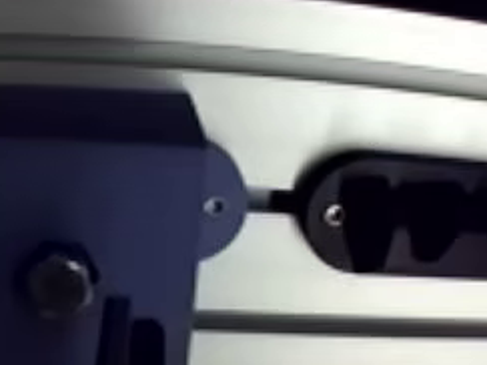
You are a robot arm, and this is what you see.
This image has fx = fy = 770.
depth to the shiny bolt @ column 61, row 287	20.2cm.
width of the shiny bolt @ column 61, row 287	1.7cm.
